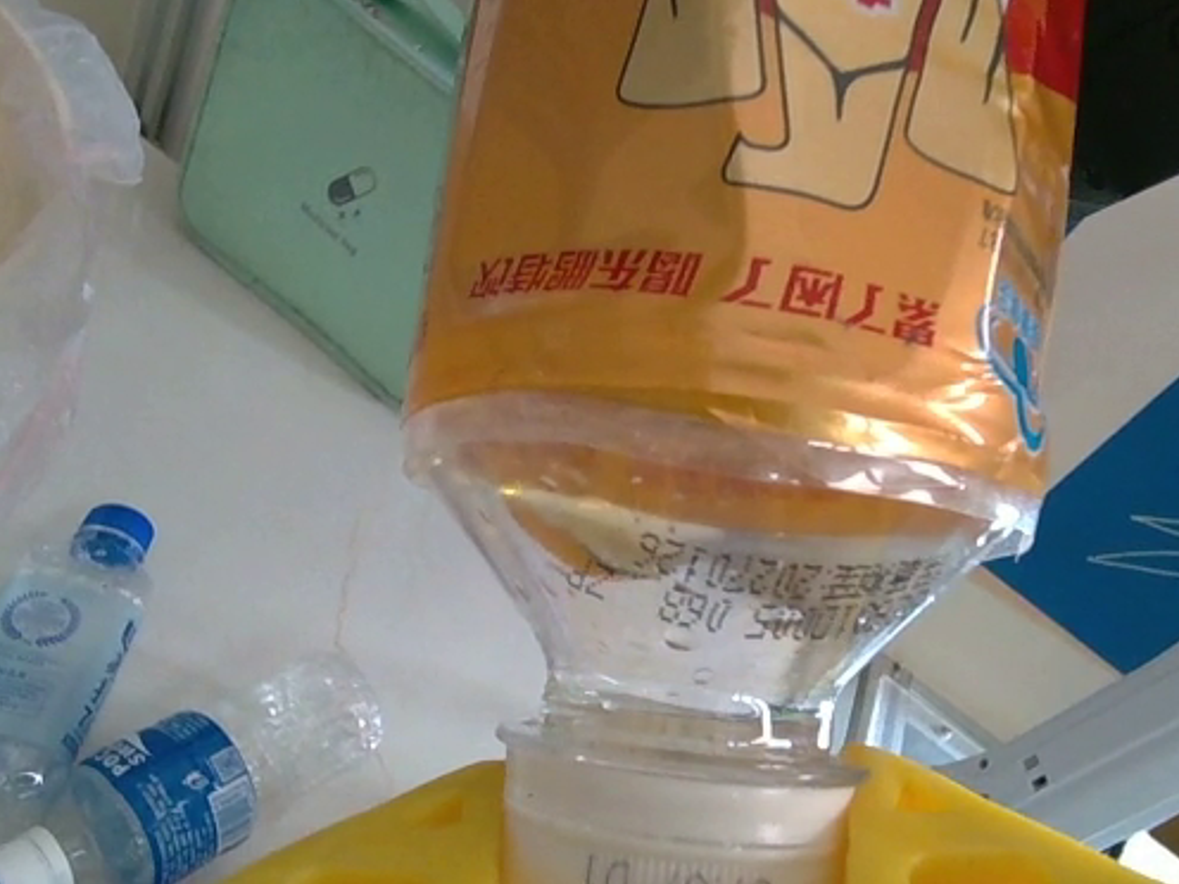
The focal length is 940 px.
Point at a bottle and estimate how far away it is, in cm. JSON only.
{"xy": [167, 797], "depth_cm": 36.8}
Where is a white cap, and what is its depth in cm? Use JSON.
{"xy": [24, 875], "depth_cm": 34.1}
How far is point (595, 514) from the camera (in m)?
0.075
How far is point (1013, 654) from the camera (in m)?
0.783
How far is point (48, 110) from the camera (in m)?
0.250
